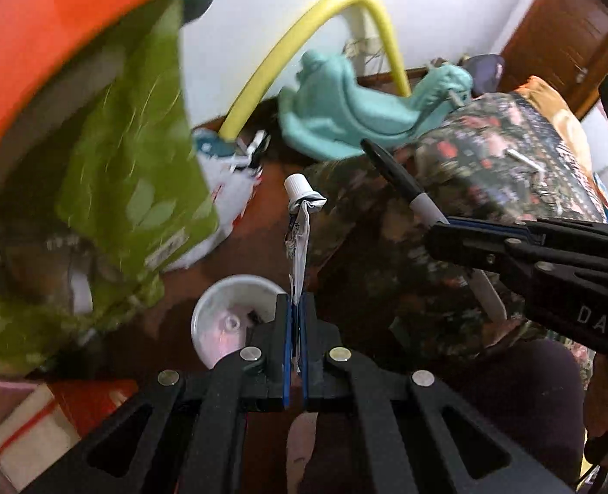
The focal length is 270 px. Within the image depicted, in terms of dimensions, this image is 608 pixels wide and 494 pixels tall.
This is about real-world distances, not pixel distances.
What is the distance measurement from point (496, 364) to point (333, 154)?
0.685 meters

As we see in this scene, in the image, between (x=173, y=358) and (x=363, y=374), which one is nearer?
(x=363, y=374)

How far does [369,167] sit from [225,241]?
0.475m

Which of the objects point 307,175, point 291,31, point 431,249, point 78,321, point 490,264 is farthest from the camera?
point 291,31

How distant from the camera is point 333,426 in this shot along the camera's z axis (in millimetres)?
401

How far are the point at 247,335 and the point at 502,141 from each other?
0.615 meters

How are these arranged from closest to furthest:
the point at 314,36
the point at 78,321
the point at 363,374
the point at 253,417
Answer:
the point at 363,374 < the point at 78,321 < the point at 253,417 < the point at 314,36

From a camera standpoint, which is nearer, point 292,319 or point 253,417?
point 292,319

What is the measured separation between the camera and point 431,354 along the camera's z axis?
395mm

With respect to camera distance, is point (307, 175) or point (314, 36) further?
point (314, 36)

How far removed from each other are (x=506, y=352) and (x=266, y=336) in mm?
380

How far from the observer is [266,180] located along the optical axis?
2.533ft

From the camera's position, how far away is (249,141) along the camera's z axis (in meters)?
0.790

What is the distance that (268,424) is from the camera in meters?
0.519

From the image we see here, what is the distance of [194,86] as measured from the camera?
22.74 inches

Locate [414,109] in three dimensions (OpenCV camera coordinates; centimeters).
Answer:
(36.1, -43.7, 72.2)

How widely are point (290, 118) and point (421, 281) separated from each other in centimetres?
59.2

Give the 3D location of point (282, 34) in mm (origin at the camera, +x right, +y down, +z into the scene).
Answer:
(-59, -614, 588)

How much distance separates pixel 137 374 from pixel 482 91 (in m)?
2.403

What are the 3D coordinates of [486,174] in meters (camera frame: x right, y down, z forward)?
(0.221, -0.083, 0.255)

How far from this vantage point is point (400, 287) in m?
0.367

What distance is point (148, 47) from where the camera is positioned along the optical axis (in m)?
0.095

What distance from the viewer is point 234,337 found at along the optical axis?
1.827 feet
